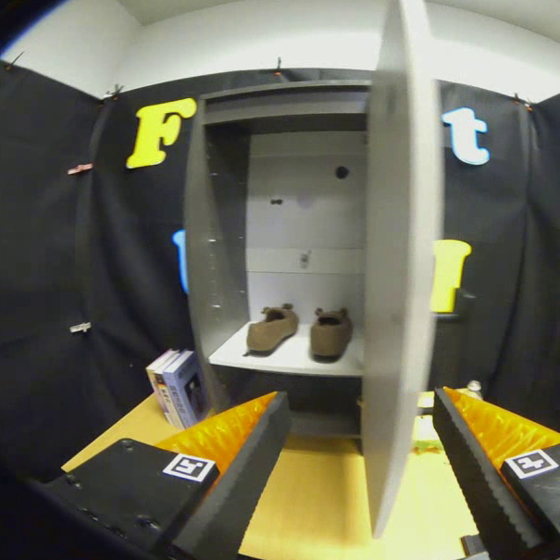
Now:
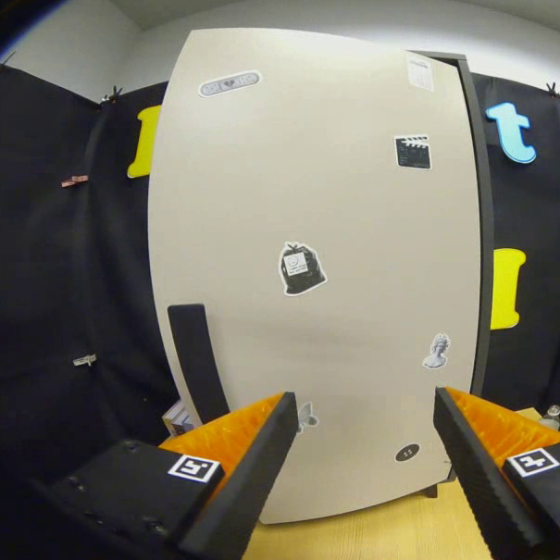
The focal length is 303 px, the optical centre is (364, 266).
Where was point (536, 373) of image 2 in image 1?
[483, 358]
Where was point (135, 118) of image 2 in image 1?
[135, 114]
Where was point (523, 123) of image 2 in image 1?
[480, 127]
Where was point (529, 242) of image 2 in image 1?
[476, 235]
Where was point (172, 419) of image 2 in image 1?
[155, 369]
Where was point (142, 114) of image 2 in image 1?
[141, 111]
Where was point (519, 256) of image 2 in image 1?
[465, 248]
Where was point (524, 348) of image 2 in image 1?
[468, 333]
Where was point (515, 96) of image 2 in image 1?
[476, 102]
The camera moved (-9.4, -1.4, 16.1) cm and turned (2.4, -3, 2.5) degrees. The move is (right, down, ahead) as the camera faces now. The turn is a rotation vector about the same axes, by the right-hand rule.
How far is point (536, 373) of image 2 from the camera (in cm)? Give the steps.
Same point in image 1: (483, 358)
Lens distortion: too large to triangulate
Depth ≈ 104.7 cm
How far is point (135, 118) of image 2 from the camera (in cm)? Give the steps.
Same point in image 1: (135, 114)
Lens distortion: too large to triangulate
Depth ≈ 68.7 cm
